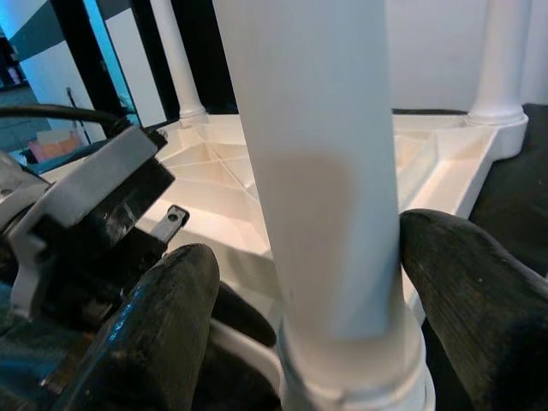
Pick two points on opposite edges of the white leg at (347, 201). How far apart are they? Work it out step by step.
Actual size ≈ 3.3 cm
Opposite edges: (263, 211), (395, 196)
Size in pixels = √((395 - 263)² + (211 - 196)²) = 133 px
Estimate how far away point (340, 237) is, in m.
0.08
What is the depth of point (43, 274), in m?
0.11
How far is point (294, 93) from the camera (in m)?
0.07
